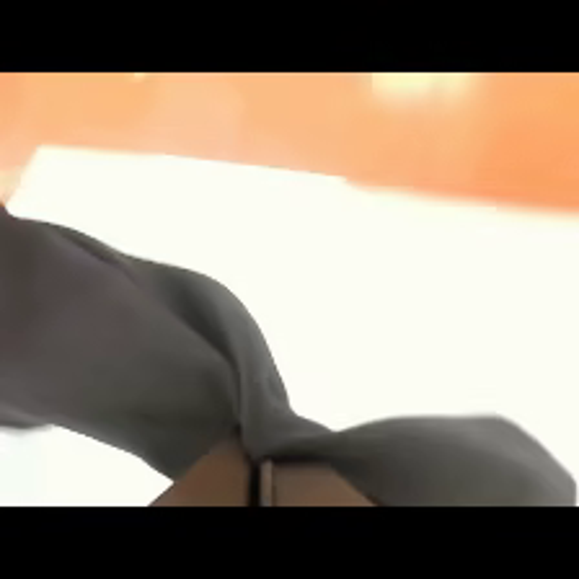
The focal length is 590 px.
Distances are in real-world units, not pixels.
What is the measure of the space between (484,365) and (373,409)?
111 mm

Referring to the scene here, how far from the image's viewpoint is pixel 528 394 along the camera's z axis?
1.733 feet

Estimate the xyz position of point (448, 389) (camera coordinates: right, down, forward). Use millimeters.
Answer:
(185, 63, 556)

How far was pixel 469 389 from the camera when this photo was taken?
54.8 cm

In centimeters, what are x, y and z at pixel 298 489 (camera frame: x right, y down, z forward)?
(1.1, 3.9, 13.9)

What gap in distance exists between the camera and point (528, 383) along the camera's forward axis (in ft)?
1.744

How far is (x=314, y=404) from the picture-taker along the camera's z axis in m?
0.598

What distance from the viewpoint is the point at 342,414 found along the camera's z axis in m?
0.584

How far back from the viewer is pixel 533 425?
0.516 metres

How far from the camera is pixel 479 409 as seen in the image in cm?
53.8

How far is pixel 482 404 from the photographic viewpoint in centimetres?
53.9

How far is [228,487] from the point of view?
5.53 inches

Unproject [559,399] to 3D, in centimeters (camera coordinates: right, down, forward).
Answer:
(26.8, 6.8, 51.7)
